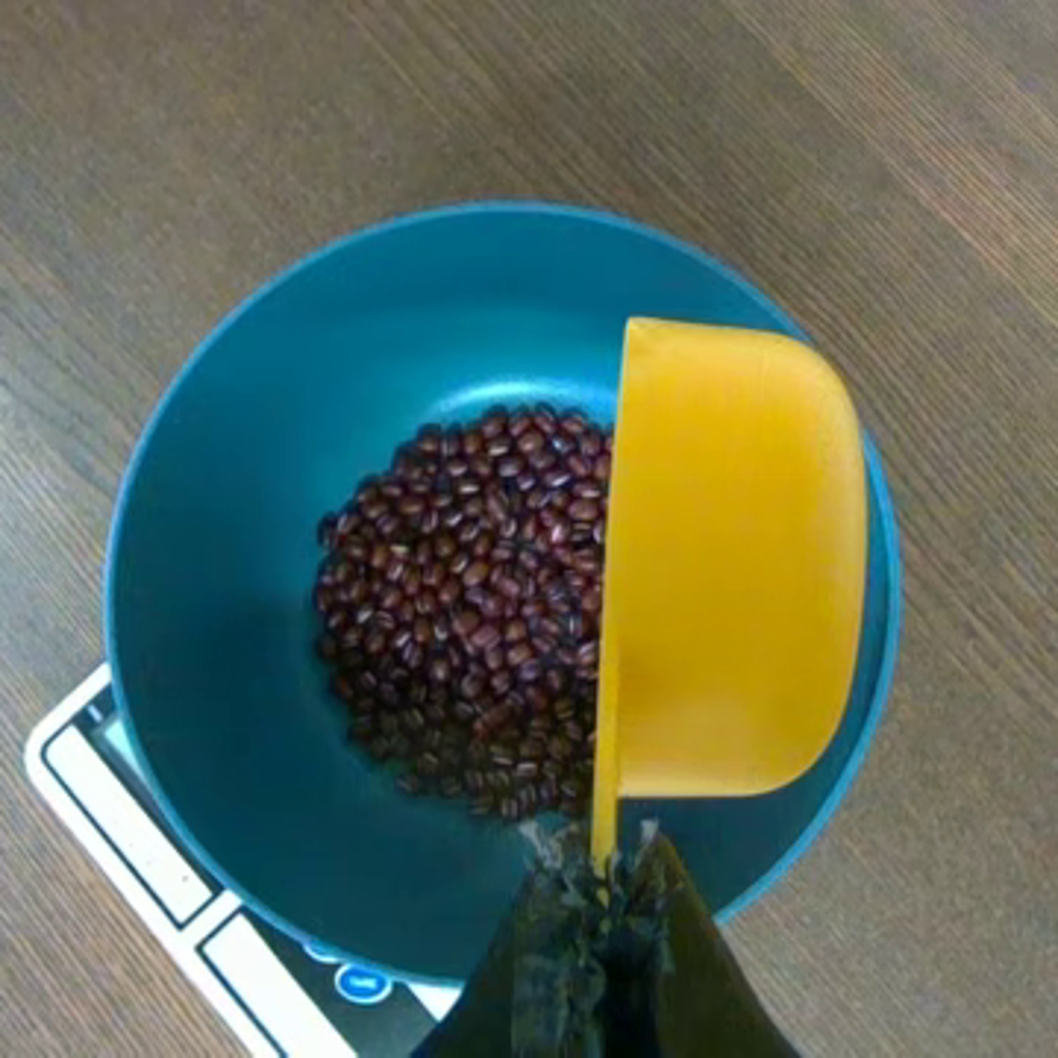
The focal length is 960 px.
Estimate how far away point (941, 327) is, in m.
0.324
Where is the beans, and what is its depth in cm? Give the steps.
Position in the image: (448, 639)
Endpoints: (445, 797), (469, 418)
Apparent size = √((469 − 445)² + (797 − 418)²) = 380 px
Physical size ≈ 10.4 cm
Distance = focal length × physical size ÷ apparent size = 960 × 10.4 ÷ 380 = 26.3 cm
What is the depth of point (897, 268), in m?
0.327
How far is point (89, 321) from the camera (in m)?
0.316
